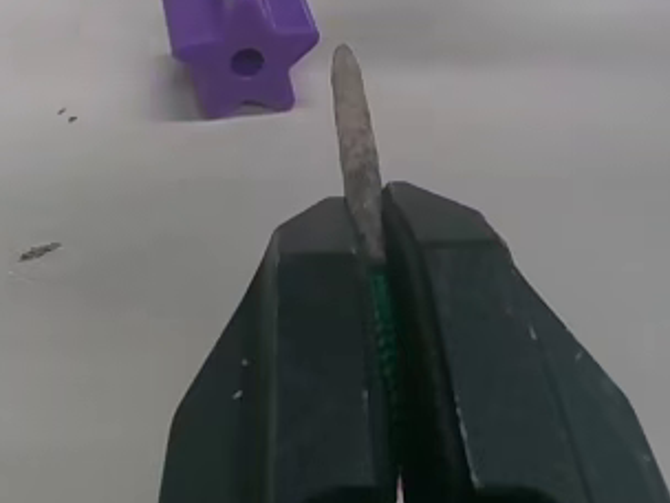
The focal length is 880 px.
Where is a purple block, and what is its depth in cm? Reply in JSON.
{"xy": [239, 20], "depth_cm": 18.6}
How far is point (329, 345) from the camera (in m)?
0.07
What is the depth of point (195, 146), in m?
0.19
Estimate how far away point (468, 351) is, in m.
0.07
